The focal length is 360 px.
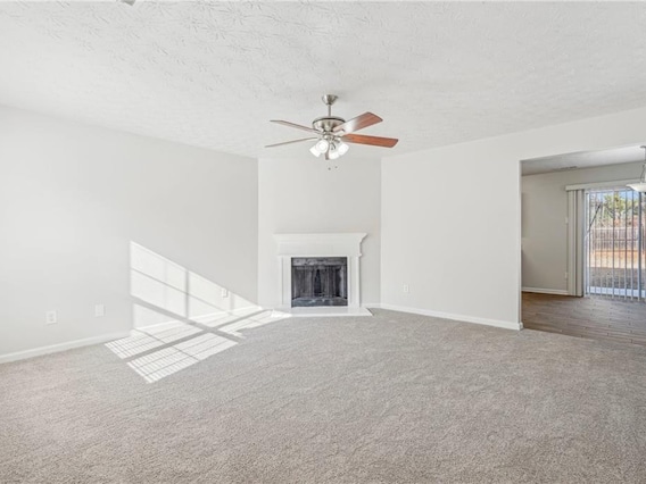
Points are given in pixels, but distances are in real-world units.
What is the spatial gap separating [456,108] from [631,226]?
216 inches

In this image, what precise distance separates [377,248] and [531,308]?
8.91 ft

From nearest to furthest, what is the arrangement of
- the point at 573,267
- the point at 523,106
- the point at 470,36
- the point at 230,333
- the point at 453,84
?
the point at 470,36 < the point at 453,84 < the point at 523,106 < the point at 230,333 < the point at 573,267

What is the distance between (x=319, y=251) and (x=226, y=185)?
5.63ft

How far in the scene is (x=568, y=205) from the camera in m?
7.16

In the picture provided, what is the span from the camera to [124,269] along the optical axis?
412 centimetres

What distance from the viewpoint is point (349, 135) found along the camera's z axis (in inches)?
128

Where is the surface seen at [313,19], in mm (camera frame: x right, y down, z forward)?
(-58, -1307, 2091)

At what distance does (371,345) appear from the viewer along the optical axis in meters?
3.79

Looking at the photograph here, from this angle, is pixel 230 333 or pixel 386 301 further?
pixel 386 301

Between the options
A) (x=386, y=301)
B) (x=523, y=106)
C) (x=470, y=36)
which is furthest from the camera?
(x=386, y=301)

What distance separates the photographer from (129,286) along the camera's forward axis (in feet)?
13.6

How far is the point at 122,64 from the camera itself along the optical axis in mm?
2546

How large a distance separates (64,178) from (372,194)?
161 inches

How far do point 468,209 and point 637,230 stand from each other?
418cm

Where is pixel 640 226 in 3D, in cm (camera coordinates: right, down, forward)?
(581, -28, 662)

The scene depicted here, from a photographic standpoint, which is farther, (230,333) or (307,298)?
(307,298)

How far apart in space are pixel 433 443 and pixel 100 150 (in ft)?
13.8

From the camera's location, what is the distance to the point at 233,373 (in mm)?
3038

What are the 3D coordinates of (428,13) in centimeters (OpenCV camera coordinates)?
(60, -130, 203)

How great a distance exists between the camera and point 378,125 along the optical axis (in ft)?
13.2

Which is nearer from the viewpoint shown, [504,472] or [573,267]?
[504,472]

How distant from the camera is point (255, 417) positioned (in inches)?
90.5
